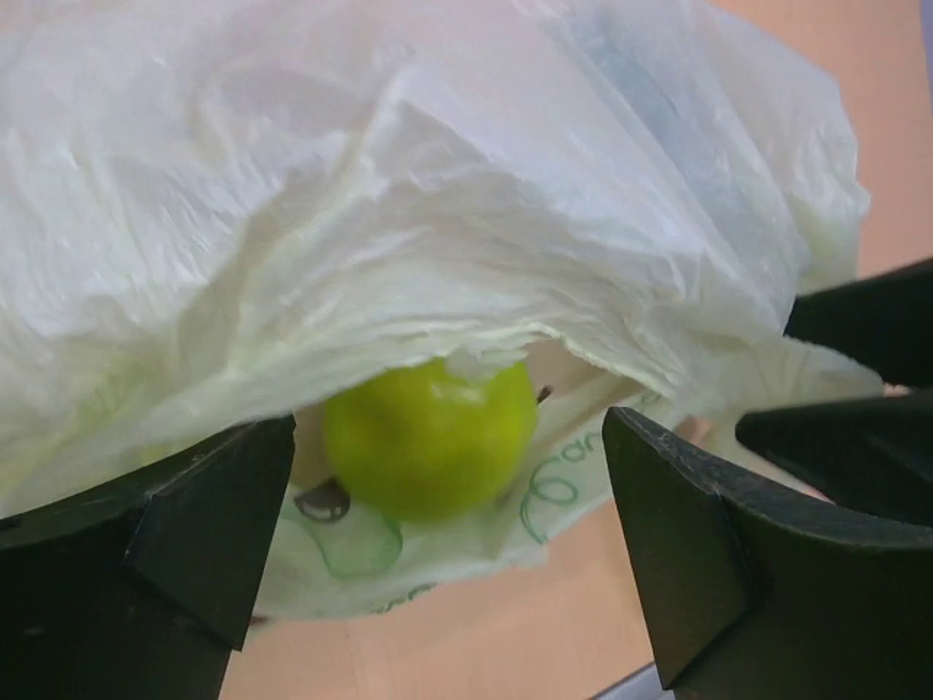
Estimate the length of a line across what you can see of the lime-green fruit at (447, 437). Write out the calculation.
Physical size ≈ 7.2 cm
Endpoints: (332, 465), (537, 416)
Apparent size = sqrt((537 - 332)^2 + (465 - 416)^2) = 211 px
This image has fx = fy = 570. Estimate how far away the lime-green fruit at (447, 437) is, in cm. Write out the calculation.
Depth = focal length * physical size / apparent size = 570 * 7.2 / 211 = 19.5 cm
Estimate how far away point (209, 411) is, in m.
0.123
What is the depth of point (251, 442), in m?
0.124
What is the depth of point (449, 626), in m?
0.244
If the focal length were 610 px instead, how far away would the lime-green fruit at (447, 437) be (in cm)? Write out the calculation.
Depth = focal length * physical size / apparent size = 610 * 7.2 / 211 = 20.8 cm
